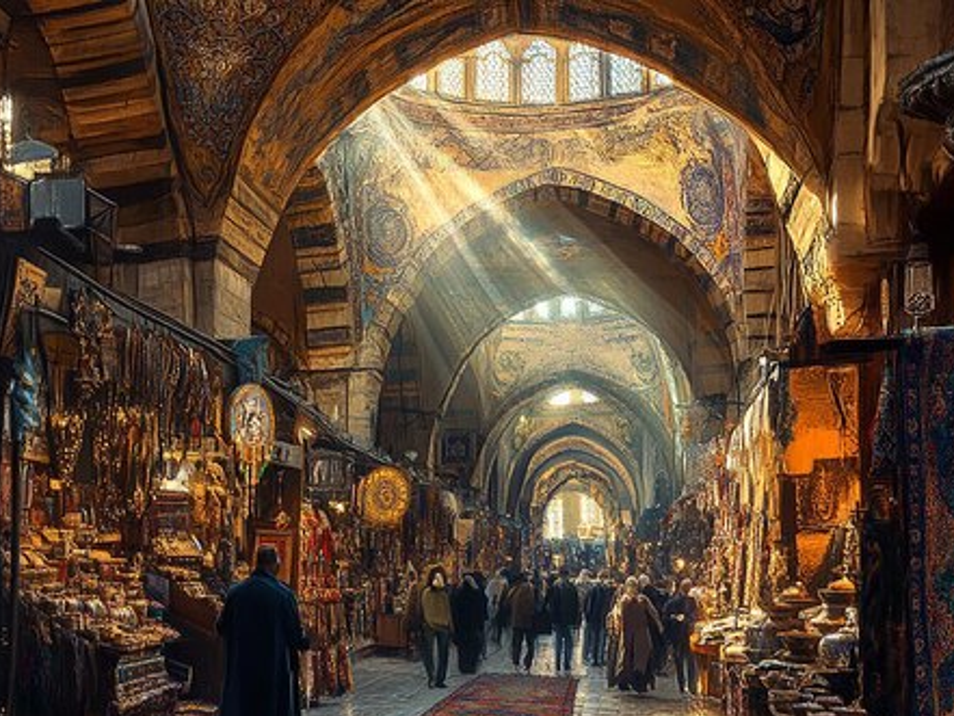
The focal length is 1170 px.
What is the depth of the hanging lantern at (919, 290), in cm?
522.7
